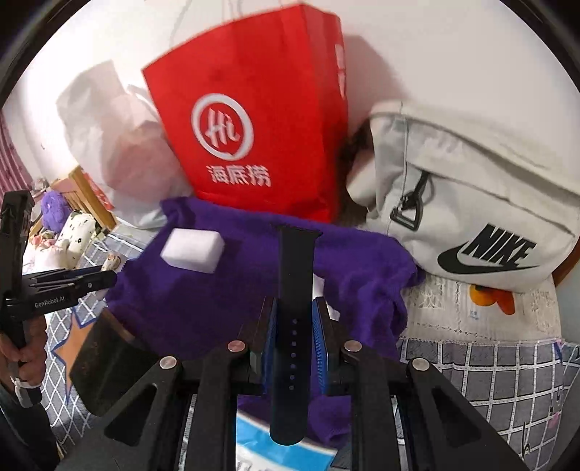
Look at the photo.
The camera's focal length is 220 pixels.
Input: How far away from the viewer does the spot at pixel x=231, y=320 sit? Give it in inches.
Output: 9.1 inches.
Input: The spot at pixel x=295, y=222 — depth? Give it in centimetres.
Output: 26.9 centimetres.
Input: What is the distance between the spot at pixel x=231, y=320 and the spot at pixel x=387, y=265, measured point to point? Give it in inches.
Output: 6.9 inches.
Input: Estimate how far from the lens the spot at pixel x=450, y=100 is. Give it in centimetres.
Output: 18.9 centimetres.
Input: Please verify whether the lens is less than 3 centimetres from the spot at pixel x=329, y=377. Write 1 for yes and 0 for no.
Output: 0
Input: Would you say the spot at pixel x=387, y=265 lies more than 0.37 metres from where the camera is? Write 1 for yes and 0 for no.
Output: 0
